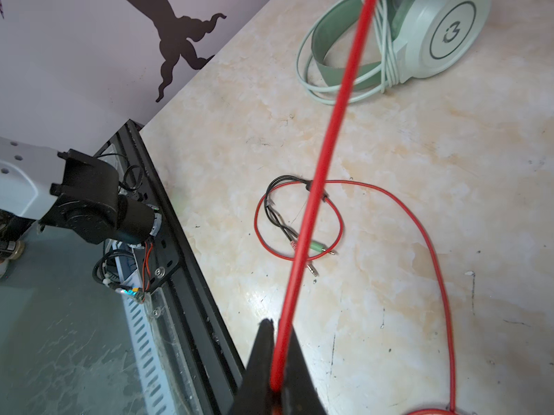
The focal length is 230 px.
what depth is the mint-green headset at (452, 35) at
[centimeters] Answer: approximately 25.1 centimeters
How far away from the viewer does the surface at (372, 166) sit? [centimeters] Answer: approximately 28.7 centimeters
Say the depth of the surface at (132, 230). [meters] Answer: approximately 0.346 meters
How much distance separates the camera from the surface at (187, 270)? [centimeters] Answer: approximately 34.6 centimeters
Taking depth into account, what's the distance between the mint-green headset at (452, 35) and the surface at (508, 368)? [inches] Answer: approximately 11.9 inches
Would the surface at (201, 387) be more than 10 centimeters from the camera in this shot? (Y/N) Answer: Y
